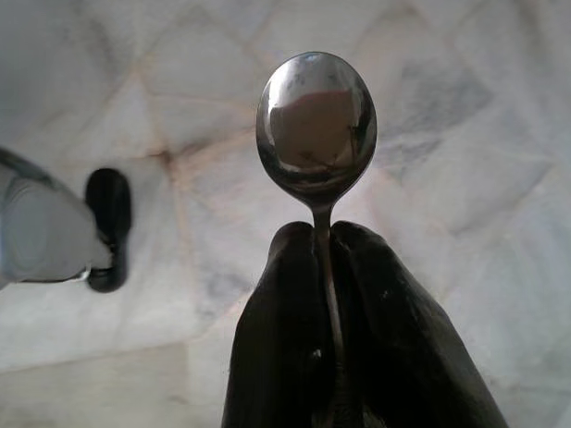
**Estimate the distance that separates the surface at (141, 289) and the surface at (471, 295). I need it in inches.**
Around 25.0 inches

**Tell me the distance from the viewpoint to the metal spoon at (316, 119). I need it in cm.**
Around 10.2 centimeters

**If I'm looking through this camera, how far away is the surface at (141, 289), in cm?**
Around 63.4 centimeters

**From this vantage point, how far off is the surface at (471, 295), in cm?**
Around 75.8 centimeters

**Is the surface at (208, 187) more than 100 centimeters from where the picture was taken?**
No

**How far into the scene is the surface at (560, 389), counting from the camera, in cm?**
Around 85.9 centimeters

